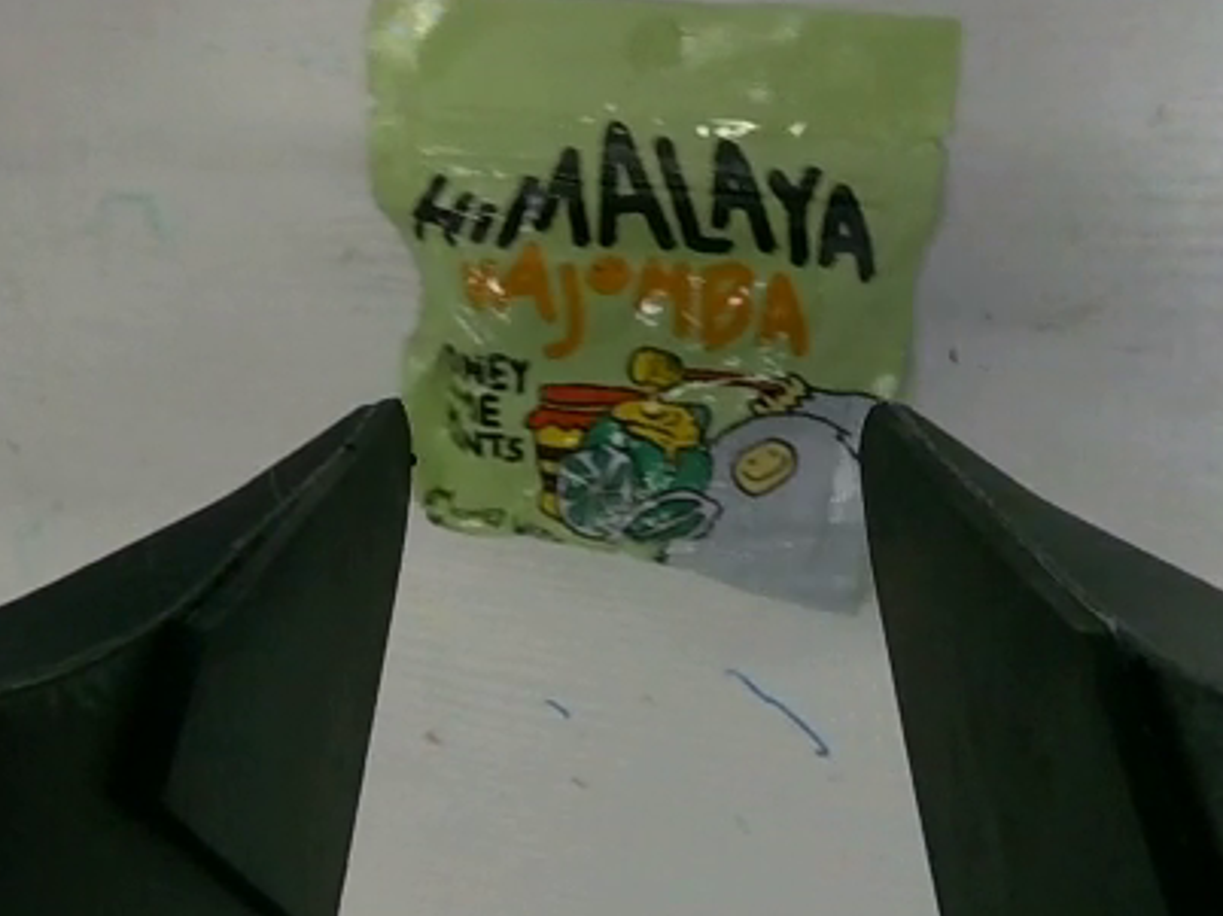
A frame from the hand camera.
Ignore everything else; how wide is the teal-green packet at column 664, row 208, in centimeters? A rough figure will do. Just the number.
8

What distance separates the teal-green packet at column 664, row 208 from the camera, in centimeters? A rough figure will do. Just the number.
18

